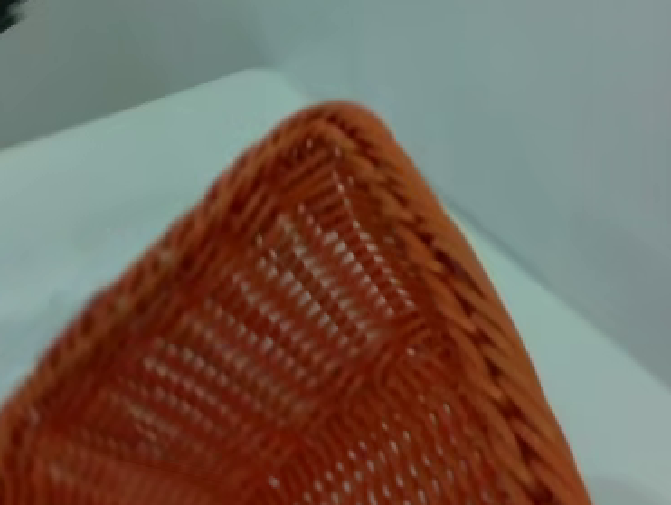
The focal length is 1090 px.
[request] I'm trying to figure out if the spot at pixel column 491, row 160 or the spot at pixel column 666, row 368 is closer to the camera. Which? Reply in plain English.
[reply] Should be the spot at pixel column 666, row 368.
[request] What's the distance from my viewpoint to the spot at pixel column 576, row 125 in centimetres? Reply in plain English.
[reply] 54.4 cm from the camera.
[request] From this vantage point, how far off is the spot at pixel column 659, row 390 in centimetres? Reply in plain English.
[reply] Estimated at 56.8 cm.
